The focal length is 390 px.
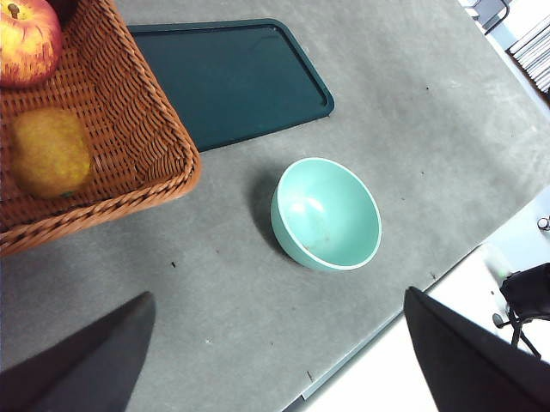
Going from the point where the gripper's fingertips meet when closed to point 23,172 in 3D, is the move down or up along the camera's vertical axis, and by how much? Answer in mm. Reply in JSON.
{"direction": "up", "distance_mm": 54}

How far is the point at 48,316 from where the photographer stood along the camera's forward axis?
0.284 m

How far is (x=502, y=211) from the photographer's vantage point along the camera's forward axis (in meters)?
0.625

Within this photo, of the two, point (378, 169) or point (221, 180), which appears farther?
point (378, 169)

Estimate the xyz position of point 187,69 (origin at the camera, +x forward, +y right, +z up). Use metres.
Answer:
(0.445, -0.107, 0.156)

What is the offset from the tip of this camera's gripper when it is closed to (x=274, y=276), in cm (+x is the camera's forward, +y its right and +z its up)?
(26.2, -0.8, -4.0)

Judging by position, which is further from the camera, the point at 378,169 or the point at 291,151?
the point at 378,169

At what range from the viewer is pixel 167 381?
0.302 meters

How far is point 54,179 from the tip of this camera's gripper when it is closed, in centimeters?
23.4

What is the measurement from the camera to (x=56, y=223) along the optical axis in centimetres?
25.5

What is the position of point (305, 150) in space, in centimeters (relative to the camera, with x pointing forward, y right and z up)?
(48.1, 2.9, 6.9)

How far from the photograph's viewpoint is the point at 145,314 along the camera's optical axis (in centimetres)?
11.5

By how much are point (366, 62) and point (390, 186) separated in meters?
0.231

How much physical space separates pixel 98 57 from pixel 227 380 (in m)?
0.310

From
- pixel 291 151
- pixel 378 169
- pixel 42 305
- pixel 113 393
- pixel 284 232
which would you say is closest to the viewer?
pixel 113 393

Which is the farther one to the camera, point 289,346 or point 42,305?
point 289,346

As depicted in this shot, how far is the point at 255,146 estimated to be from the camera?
44.7cm

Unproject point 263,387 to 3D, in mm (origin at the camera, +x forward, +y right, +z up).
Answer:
(333, -16, -154)

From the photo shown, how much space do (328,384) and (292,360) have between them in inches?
1.68

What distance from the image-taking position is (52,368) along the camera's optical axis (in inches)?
3.13

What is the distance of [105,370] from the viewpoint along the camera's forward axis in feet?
0.308

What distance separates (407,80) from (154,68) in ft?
1.415

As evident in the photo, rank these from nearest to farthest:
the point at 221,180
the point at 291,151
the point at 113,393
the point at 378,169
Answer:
the point at 113,393, the point at 221,180, the point at 291,151, the point at 378,169

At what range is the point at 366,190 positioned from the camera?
0.417 meters

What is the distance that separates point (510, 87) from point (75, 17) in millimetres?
848

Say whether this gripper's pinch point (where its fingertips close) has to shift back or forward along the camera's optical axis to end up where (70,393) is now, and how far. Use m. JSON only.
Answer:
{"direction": "back", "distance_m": 0.042}

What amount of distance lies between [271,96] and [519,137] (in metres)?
0.551
